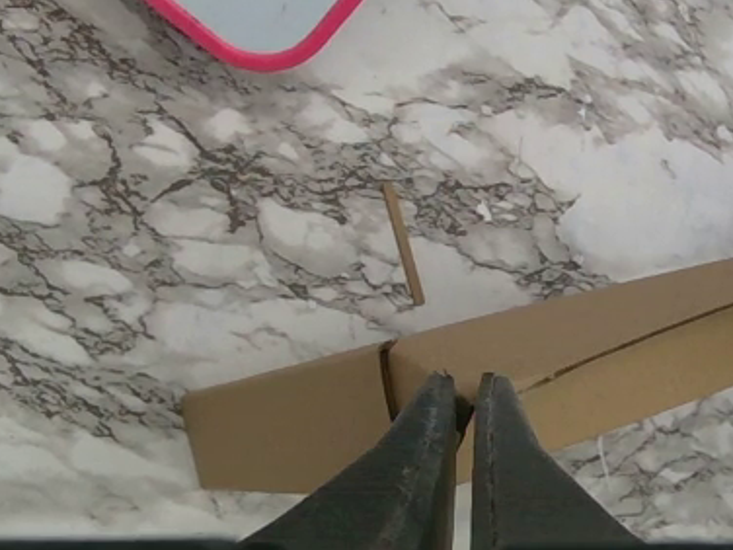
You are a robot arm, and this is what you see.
Looking through the camera, the surface at (x=424, y=0) is about 36.4 cm away.
The camera is separated from the surface at (x=199, y=217) by 29.7 cm.
Looking at the surface at (x=227, y=510) and the surface at (x=466, y=0), what sits nearer the lens is the surface at (x=227, y=510).
The distance of the surface at (x=634, y=45) from the surface at (x=199, y=217) is about 25.7 cm.
The distance of the surface at (x=227, y=510) from the surface at (x=509, y=511) is about 21.1 cm.
Looking at the surface at (x=634, y=153) and the surface at (x=509, y=511), what sits nearer the lens is the surface at (x=509, y=511).
From the viewpoint of this photo, the surface at (x=634, y=45) is 43.0 cm away.
